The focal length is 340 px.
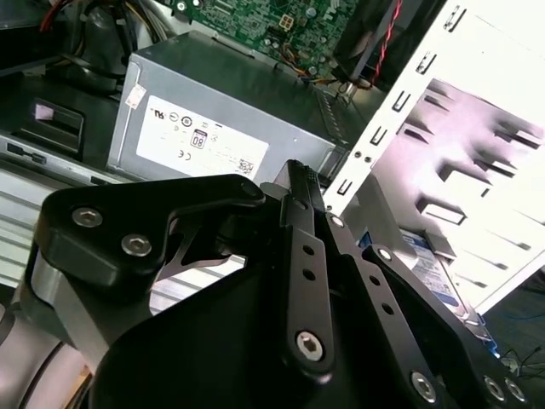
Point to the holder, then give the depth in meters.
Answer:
(477, 146), 0.368 meters

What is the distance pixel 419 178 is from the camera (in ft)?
1.280

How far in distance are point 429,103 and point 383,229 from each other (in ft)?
0.435

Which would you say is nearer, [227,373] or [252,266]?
[227,373]

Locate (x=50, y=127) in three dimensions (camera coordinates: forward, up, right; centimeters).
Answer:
(21.5, 4.8, -14.3)

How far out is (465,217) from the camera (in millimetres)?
406

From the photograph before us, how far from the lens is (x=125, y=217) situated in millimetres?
81

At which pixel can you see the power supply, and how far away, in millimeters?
(221, 119), 206 millimeters

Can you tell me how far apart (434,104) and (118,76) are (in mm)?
314

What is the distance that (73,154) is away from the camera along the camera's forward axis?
0.220 metres

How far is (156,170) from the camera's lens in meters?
0.226

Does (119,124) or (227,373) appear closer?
(227,373)

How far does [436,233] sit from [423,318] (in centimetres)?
37.1

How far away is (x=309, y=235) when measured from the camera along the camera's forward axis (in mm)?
102

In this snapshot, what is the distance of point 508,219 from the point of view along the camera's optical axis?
1.395 ft

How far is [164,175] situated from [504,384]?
20.6 cm

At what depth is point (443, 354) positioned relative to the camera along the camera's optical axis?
0.293ft

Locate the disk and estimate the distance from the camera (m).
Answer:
(430,264), 0.379 m

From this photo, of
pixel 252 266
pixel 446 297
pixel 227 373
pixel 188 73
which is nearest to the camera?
pixel 227 373

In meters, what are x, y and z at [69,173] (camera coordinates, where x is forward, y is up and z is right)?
(0.219, 0.019, -0.133)
